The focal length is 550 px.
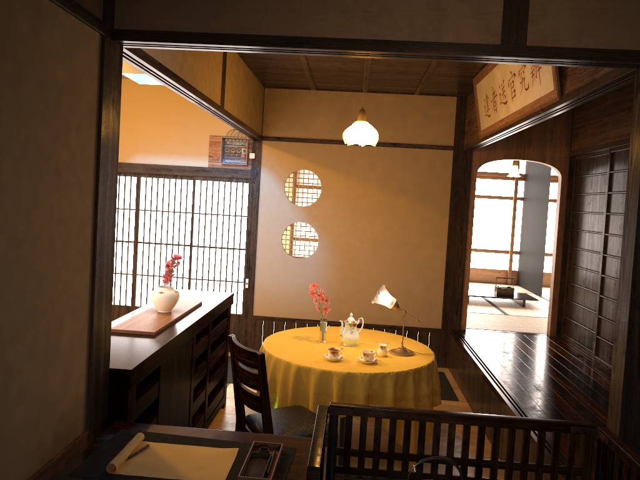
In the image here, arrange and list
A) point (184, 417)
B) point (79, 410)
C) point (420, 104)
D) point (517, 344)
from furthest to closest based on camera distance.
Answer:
1. point (420, 104)
2. point (517, 344)
3. point (184, 417)
4. point (79, 410)

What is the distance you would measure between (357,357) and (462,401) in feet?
5.76

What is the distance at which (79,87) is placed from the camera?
217 centimetres

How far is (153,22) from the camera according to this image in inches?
94.1

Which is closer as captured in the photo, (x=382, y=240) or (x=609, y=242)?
(x=609, y=242)

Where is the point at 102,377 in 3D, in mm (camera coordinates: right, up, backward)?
(-979, -694, -2498)

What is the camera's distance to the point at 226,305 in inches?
176

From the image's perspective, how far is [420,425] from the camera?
7.69ft

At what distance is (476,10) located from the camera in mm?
2303

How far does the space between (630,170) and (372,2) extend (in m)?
1.31

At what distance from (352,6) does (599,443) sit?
207 centimetres

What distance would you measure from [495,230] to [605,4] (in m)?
12.7

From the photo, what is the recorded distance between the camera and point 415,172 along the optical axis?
20.3ft

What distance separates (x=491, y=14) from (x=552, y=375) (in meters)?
3.44

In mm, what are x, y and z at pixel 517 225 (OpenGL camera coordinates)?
(5150, -52, -14470)

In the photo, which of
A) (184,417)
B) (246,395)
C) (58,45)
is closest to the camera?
(58,45)

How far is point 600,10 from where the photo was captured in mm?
2273

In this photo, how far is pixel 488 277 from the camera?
10.4 meters

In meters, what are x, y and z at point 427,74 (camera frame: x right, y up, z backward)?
(1.00, 1.39, -5.15)

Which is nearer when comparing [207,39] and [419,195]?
[207,39]

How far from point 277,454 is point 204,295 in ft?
8.18

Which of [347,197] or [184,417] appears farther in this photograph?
[347,197]

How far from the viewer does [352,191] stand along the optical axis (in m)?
6.24
